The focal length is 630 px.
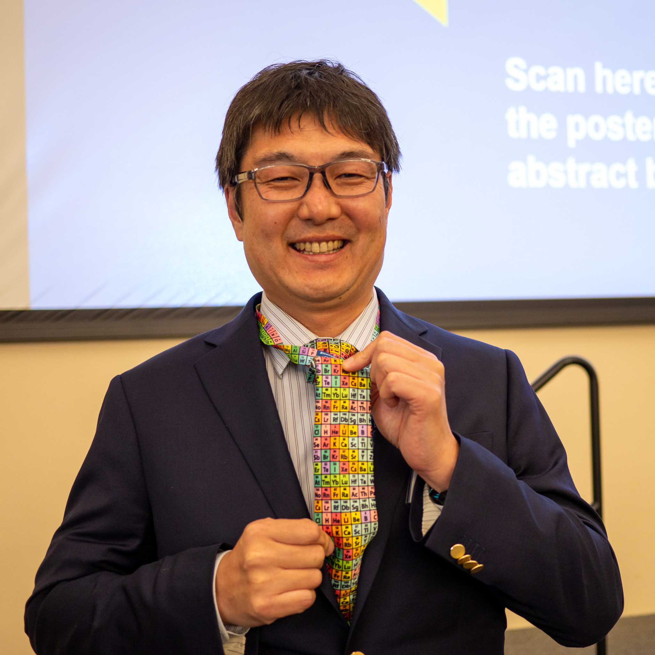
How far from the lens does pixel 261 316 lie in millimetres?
1345

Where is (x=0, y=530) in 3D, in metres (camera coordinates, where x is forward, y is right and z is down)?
(2.36, -1.23, 0.76)

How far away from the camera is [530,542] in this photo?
1030mm

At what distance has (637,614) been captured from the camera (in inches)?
114

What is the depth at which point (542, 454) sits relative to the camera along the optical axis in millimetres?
1236

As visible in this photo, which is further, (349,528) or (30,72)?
(30,72)

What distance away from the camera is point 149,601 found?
1028 millimetres

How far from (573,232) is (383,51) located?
44.3 inches

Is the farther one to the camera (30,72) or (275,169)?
(30,72)

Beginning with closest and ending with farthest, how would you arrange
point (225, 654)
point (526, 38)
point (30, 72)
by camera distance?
point (225, 654), point (30, 72), point (526, 38)

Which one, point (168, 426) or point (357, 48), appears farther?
point (357, 48)

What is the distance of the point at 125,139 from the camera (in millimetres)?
2379

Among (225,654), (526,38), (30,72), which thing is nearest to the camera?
(225,654)

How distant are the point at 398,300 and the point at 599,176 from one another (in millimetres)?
1092

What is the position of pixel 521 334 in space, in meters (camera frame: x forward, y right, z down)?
(2.78, 0.86, 0.03)

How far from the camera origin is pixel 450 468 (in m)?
1.03

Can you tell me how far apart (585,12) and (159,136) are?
191 centimetres

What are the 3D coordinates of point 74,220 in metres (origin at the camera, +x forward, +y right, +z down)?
(2.35, -0.94, -0.40)

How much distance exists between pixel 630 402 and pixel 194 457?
2433mm

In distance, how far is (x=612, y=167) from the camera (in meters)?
2.82

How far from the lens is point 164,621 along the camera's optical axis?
1021mm

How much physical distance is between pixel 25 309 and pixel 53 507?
2.48ft

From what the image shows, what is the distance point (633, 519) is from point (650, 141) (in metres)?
1.73
